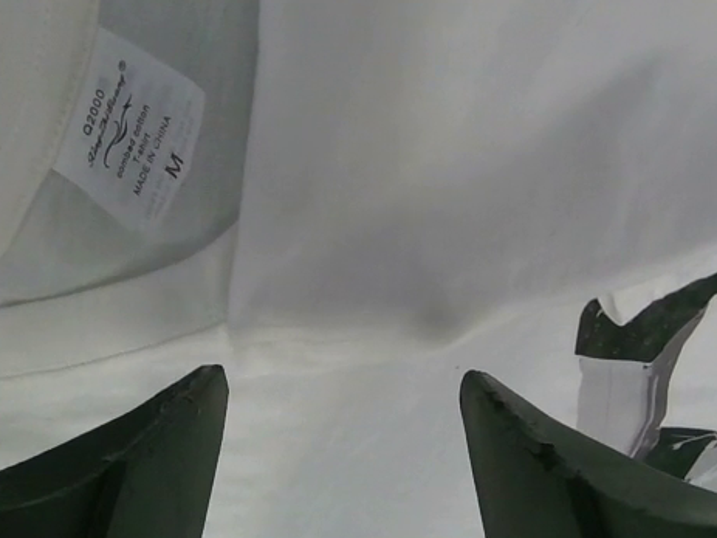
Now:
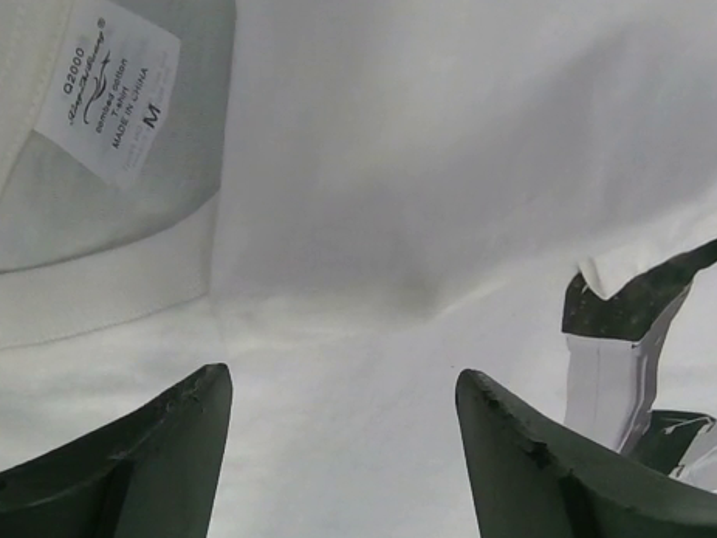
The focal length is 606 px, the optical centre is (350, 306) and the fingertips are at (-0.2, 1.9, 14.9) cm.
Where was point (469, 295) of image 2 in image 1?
[488, 325]
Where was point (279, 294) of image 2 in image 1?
[297, 323]
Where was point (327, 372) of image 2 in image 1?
[341, 395]
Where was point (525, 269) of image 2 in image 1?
[544, 300]
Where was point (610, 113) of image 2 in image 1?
[636, 146]
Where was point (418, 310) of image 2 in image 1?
[435, 336]
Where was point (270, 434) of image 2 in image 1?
[281, 453]
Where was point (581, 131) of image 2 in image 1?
[605, 163]
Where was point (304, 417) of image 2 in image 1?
[315, 437]
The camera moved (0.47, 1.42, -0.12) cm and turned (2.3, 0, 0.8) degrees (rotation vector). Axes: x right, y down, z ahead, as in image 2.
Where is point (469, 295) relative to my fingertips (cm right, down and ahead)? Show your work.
In image 1: (488, 325)
Lens distortion: small
Without the rotation = (488, 325) rotated by (-2.3, 0, -0.8) degrees = (489, 347)
Shift in y = 347 - 295 = 52 px
Pixels from centre = 347 - 306 = 41 px
Depth = (focal length × move down - pixels from centre × move ahead) / shift = (606 × 1.42 - 41 × (-0.12)) / 52 = (860.52 - (-4.92)) / 52 = 865.44 / 52 = 16.6 cm
Right of the camera = (x - centre x) × depth / focal length = (469 - 350) × 16.6 / 606 = 3.3 cm
Down from the camera = (y - centre y) × depth / focal length = (295 - 306) × 16.6 / 606 = -0.3 cm
From the fingertips = (right, down, depth) - fingertips = (3.3, -0.3, 16.6) - (-0.2, 1.9, 14.9) = (3.5, -2.2, 1.7) cm
If I closed now, would that point be between the fingertips? no
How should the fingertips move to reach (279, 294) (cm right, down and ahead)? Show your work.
In image 1: (297, 323)
Lens distortion: small
Without the rotation = (297, 323) rotated by (-2.3, 0, -0.8) degrees = (297, 348)
Shift in y = 348 - 294 = 54 px
Pixels from centre = 348 - 306 = 42 px
Depth = (focal length × move down - pixels from centre × move ahead) / shift = (606 × 1.42 - 42 × (-0.12)) / 54 = (860.52 - (-5.04)) / 54 = 865.56 / 54 = 16.0 cm
Right of the camera = (x - centre x) × depth / focal length = (279 - 350) × 16.0 / 606 = -1.9 cm
Down from the camera = (y - centre y) × depth / focal length = (294 - 306) × 16.0 / 606 = -0.3 cm
From the fingertips = (right, down, depth) - fingertips = (-1.9, -0.3, 16.0) - (-0.2, 1.9, 14.9) = (-1.7, -2.2, 1.1) cm
If I closed now, would that point be between the fingertips? no
